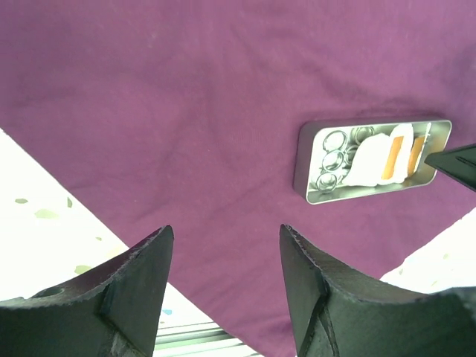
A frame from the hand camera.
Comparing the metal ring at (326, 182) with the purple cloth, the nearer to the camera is the purple cloth.
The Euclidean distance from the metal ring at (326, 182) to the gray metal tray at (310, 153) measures 5.8 centimetres.
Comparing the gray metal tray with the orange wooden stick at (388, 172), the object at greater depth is the orange wooden stick.
